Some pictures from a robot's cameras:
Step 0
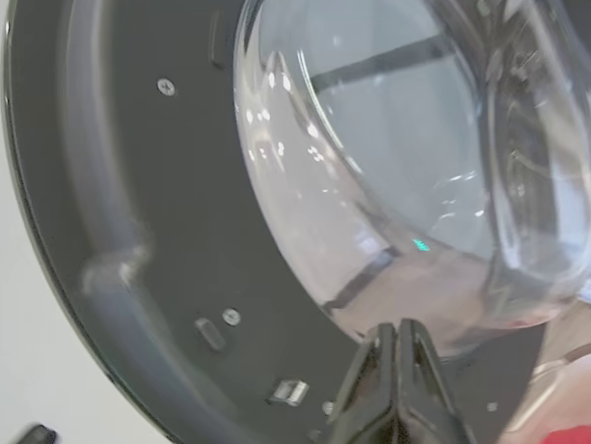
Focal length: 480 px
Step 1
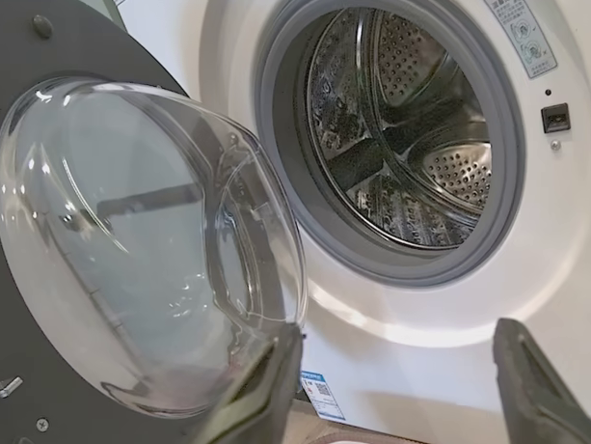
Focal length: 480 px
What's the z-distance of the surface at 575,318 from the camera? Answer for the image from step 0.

27.3 in

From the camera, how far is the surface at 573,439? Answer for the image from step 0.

18.2 in

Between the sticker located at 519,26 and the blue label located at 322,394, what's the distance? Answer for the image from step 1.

25.7 in

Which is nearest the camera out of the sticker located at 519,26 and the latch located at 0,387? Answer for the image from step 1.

the latch

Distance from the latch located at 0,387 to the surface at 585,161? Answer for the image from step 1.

16.7 in

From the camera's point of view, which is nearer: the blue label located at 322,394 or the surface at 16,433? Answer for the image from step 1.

the surface at 16,433

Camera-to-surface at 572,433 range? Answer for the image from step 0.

18.5 in

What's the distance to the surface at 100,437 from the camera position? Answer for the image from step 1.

10.6 in

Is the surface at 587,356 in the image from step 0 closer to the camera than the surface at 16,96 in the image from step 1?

no

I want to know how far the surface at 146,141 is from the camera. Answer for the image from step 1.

13.2 in

